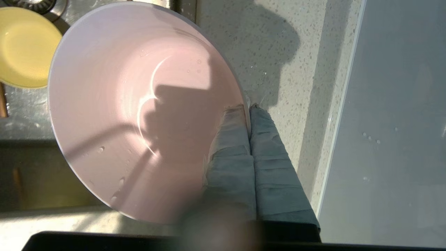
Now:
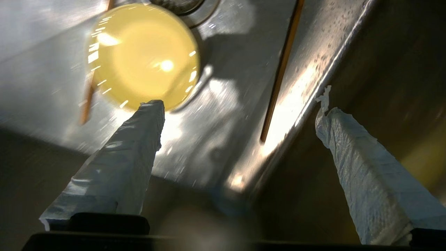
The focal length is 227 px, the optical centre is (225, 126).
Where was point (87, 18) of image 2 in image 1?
out of view
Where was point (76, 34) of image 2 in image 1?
out of view
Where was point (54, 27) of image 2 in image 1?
out of view
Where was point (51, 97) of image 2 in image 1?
out of view
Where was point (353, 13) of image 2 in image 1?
out of view
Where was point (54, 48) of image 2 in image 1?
out of view
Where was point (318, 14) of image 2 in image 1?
out of view
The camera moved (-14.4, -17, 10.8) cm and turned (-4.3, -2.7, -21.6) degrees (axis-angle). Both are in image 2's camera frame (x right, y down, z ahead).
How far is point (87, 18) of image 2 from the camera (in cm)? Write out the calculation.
Same point in image 1: out of view, so can't triangulate
Depth ≈ 26.1 cm
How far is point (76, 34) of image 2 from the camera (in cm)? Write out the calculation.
Same point in image 1: out of view, so can't triangulate
Depth ≈ 26.6 cm
